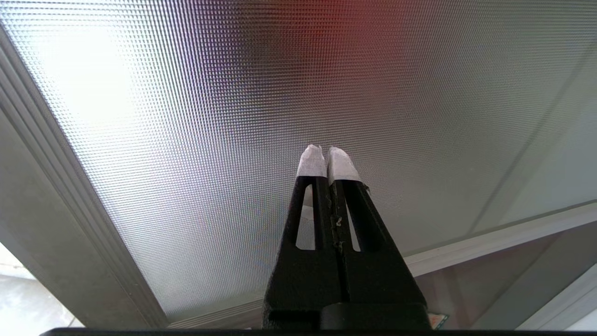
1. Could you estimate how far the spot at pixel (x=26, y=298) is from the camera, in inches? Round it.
I'd say 45 inches.
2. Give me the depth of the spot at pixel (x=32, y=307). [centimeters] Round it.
It's roughly 111 centimeters from the lens.
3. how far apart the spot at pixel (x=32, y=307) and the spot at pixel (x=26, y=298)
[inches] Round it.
I get 2 inches.
